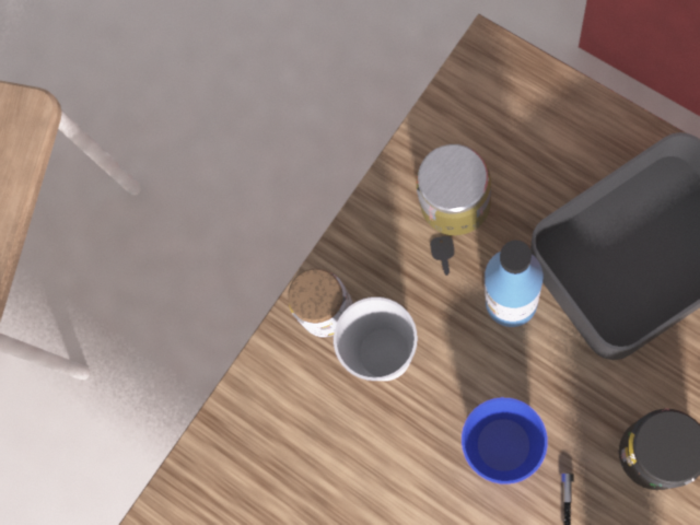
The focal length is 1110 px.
- Quick one: depth of the jar seen at (x=318, y=301)? Answer in feet. Tell me briefly.
- The depth is 4.0 feet.
- Range to the bin seen at (x=628, y=249)? Answer in feet. Tell me briefly.
- It's about 4.2 feet away.
- What's the camera depth reading for pixel (x=314, y=417)? Answer in feet. Tell me briefly.
- Approximately 4.2 feet.
- Find the depth of the key seen at (x=443, y=251). Answer in feet. Tell me briefly.
- Its depth is about 4.3 feet.
- how far between the key seen at (x=443, y=251) and the jar seen at (x=318, y=301)
Answer in feet. Tell me briefly.
- The distance is about 0.6 feet.
- i need the depth for pixel (x=504, y=503)
Answer in feet. Tell me briefly.
- Depth: 4.1 feet.
